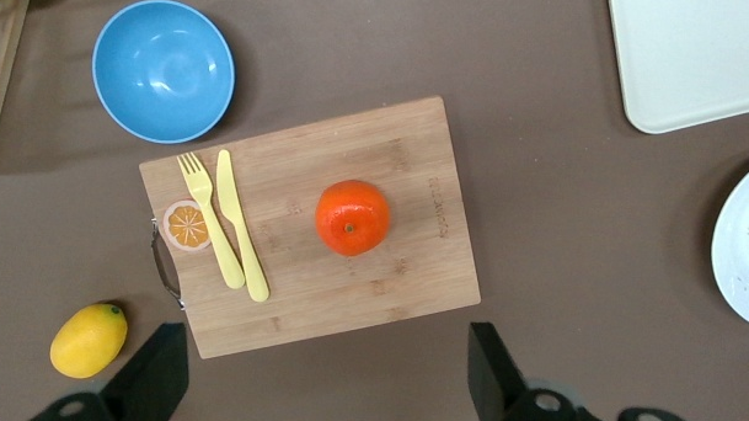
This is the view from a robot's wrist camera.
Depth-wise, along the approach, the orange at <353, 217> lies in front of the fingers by 11 in.
